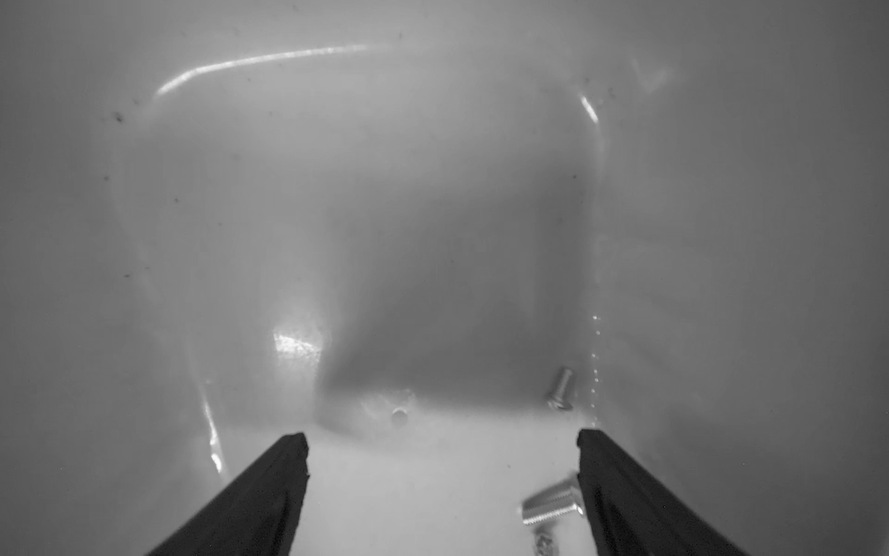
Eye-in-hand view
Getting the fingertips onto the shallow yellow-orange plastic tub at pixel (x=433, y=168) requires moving 0.2 centimeters to the left, 7.2 centimeters up and 3.6 centimeters forward.
